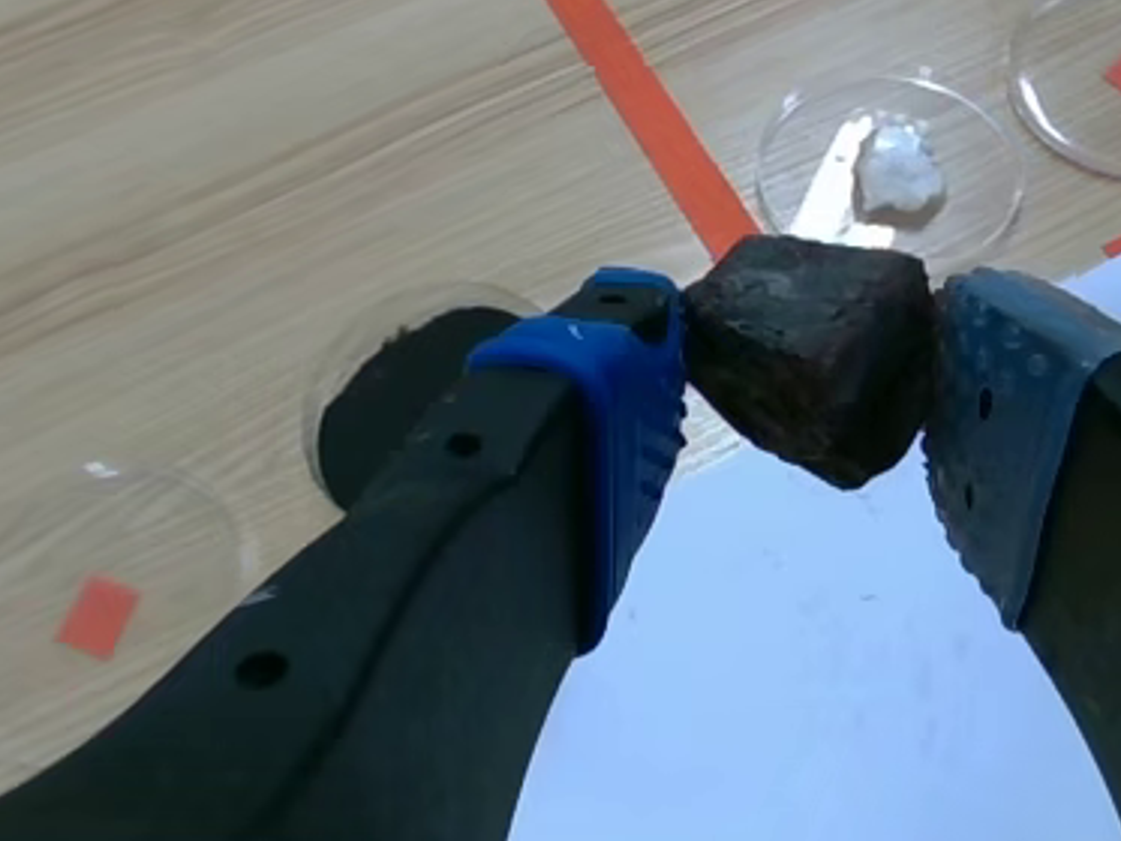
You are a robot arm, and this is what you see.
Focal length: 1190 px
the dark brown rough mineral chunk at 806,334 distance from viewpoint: 13.0 cm
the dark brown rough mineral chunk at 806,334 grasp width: 2.9 cm
